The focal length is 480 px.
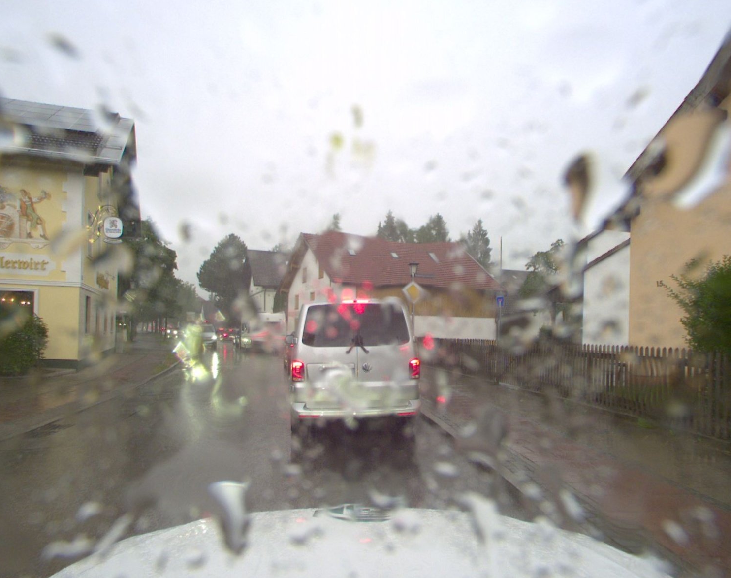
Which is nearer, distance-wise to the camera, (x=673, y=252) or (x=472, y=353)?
(x=673, y=252)

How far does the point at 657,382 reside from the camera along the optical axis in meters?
6.58

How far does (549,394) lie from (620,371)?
2.10 metres

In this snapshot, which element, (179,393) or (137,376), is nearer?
(179,393)

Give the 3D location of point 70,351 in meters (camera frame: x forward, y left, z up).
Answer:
(15.13, 9.72, -2.03)

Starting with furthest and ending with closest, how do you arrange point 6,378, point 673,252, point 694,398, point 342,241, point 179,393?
point 342,241 > point 6,378 > point 179,393 > point 673,252 > point 694,398

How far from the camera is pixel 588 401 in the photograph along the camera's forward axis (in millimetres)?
8104

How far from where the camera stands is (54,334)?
1500 centimetres

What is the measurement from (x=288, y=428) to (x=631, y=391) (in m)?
5.04

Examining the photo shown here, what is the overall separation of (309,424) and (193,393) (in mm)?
6362

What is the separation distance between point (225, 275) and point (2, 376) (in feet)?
214

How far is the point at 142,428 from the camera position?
719 centimetres

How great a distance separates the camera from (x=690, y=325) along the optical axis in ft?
20.4

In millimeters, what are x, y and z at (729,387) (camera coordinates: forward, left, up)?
(5492, -4088, -1109)

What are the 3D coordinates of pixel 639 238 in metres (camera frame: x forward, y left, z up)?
(11.13, -6.12, 1.10)

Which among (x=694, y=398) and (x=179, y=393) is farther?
(x=179, y=393)

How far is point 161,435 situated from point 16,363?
363 inches

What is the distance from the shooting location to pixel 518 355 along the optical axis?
10.7 meters

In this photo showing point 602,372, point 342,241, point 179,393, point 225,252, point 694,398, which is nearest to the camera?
point 694,398

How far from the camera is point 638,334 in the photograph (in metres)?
10.9

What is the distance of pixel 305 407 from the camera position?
622cm

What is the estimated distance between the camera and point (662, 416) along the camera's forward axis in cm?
649

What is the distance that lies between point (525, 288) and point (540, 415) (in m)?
23.8
